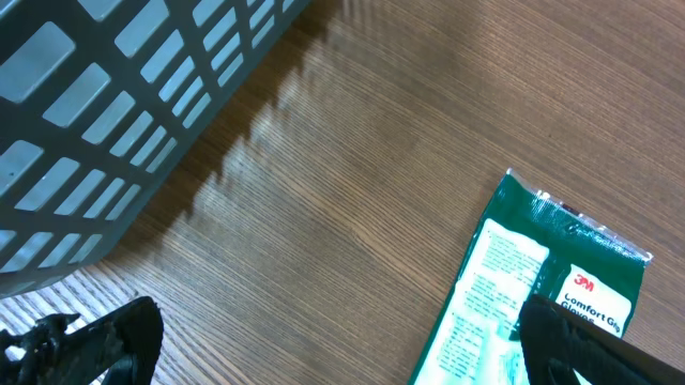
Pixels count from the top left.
How far is the dark green package at (543, 251) beyond where the jaws currently end, along the gripper axis, in centimetres? Round it. Don't use digits.
=> Fifteen centimetres.
Operator question: is the dark green package at (543, 251) to the gripper's left in this view? (Y/N)
=> N.
